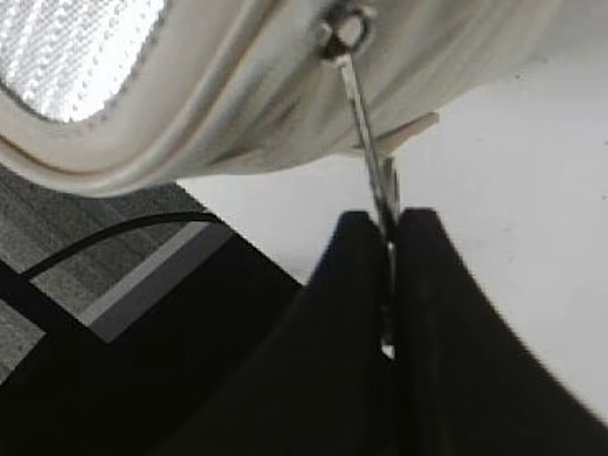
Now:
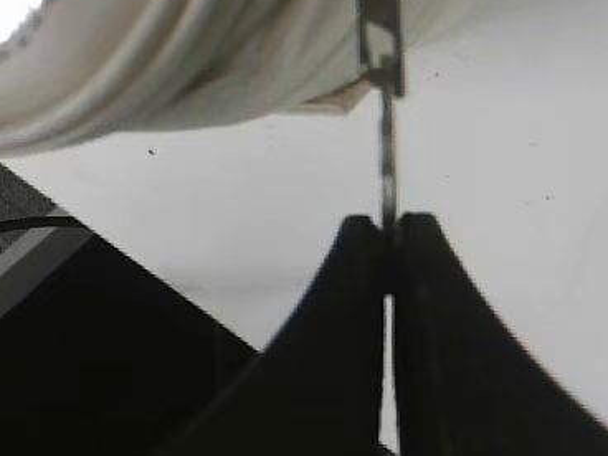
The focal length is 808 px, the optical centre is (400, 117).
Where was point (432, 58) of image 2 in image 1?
[511, 89]
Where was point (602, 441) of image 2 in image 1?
on the gripper
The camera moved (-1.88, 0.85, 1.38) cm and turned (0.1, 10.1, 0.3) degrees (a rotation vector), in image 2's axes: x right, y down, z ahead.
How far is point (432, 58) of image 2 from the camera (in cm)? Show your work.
In image 1: (511, 89)
Lens distortion: small
Corrected for the turn = (511, 89) rotated by (-0.1, -10.1, -0.3) degrees = (368, 90)
Shift in x = 368 − 432 = -64 px
Pixels from centre = 368 − 400 = -32 px
Depth = (focal length × move right − pixels from centre × move ahead) ÷ shift = (808 × (-1.88) − (-32) × 1.38) ÷ (-64) = (-1519.04 − (-44.16)) ÷ (-64) = -1474.88 ÷ (-64) = 23.0 cm
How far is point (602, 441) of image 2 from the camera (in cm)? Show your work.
In image 1: it moves with the camera, so can't triangulate
Depth by eye ≈ 6.8 cm
